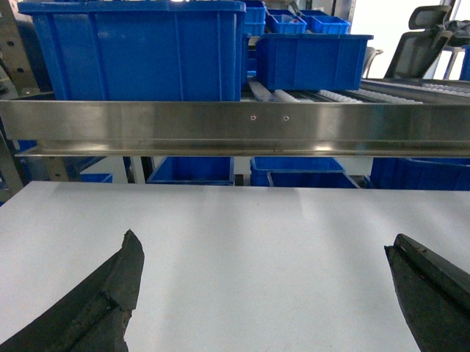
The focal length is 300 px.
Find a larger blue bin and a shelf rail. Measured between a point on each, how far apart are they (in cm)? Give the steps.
Larger blue bin: pixel (139, 51), depth: about 47.9 cm
Shelf rail: pixel (220, 125), depth: about 51.7 cm
Gap across the image: about 17.1 cm
Depth gap = 51.7 - 47.9 = 3.8 cm
Straight-line distance = sqrt(gap across the image^2 + depth gap^2) = sqrt(17.1^2 + 3.8^2) = 17.5 cm
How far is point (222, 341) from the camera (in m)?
0.334
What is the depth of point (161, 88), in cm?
50.4
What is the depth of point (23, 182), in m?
0.712
